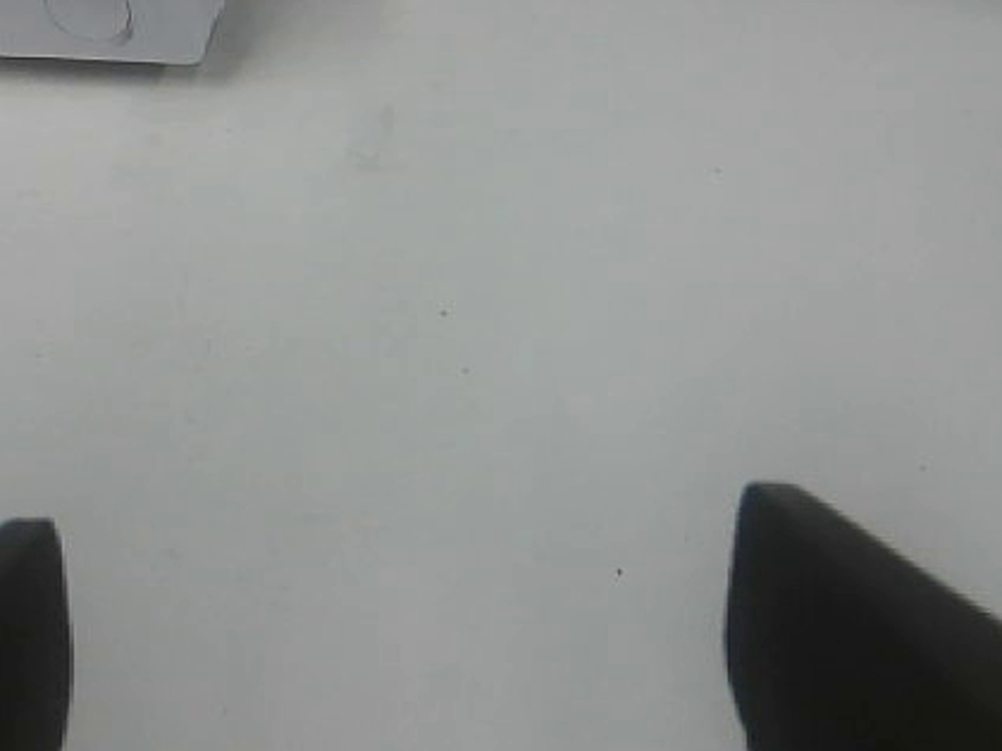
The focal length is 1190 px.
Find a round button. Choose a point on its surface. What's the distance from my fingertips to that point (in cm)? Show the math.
Where the fingertips would meet: at (381, 584), depth ≈ 12.0 cm
Round button: at (84, 3), depth ≈ 49.5 cm
Forward = object depth - fingertip depth = 49.5 - 12.0 = 37.5 cm
Right of the fingertips ≈ -12.2 cm
Down from the fingertips ≈ -14.4 cm
Straight-line distance = √(forward² + right² + down²) = √(37.5² + (-12.2)² + (-14.4)²) = 42.0 cm
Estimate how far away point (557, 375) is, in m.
0.42
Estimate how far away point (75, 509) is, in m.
0.39
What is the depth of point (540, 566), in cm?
37.7
